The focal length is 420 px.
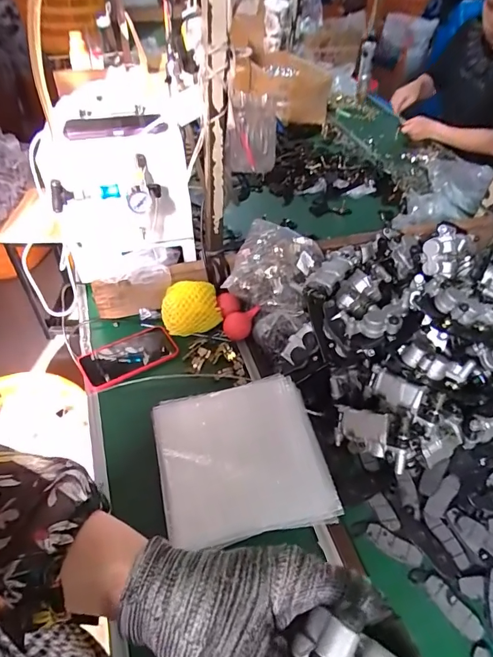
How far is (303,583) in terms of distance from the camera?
212 mm

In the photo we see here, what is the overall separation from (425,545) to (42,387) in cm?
110.4

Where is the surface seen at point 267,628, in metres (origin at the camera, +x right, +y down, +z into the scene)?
(0.010, 0.145, 0.202)

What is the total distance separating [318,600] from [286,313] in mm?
559

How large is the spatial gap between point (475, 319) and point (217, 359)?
16.26 inches

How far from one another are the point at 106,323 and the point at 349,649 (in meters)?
0.693

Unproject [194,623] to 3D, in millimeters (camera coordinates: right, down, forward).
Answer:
(-24, 138, 197)

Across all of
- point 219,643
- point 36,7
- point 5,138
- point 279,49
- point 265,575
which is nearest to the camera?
point 219,643

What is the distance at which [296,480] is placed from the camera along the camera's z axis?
54.2cm

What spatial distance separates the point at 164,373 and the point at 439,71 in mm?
1480

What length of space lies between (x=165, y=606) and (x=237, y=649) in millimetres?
39

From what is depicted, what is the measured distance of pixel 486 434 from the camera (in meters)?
0.596

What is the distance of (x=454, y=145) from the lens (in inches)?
55.20

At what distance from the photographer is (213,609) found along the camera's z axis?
0.200 meters

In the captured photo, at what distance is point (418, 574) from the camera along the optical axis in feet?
1.721

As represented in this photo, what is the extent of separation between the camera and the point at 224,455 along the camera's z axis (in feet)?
1.865

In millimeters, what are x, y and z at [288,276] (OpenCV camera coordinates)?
(77, -96, 777)

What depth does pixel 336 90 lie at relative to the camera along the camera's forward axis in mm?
1567

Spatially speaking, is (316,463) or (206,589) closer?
(206,589)

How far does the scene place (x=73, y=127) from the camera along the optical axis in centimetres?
70.4

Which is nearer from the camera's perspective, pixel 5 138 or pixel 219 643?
pixel 219 643

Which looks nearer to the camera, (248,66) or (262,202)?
(262,202)

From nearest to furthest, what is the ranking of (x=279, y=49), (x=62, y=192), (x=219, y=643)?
(x=219, y=643), (x=62, y=192), (x=279, y=49)
